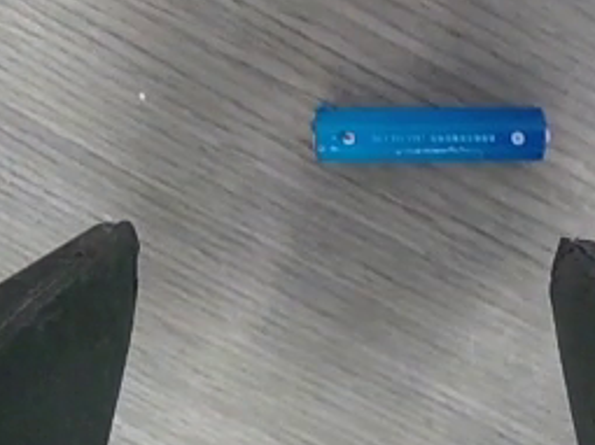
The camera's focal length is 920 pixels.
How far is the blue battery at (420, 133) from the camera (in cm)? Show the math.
Real size ≈ 4.3 cm
Endpoints: (313, 133), (547, 133)
Size in pixels = 547 - 313 = 234 px
Depth = focal length * real size / size in pixels = 920 * 4.3 / 234 = 16.9 cm
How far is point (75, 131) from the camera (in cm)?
17.8
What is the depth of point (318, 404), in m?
0.188
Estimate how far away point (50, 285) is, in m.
0.112
